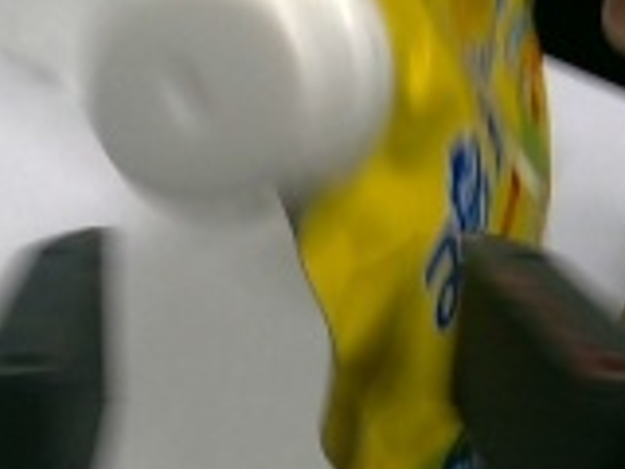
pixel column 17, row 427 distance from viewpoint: 3 in
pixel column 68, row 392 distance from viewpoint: 3 in
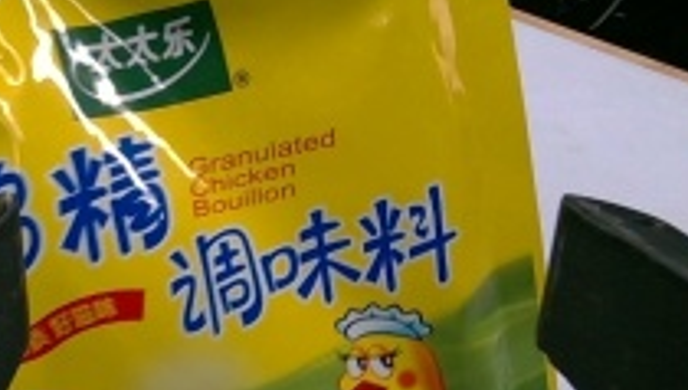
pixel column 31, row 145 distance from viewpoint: 5 in
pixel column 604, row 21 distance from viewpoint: 73 in
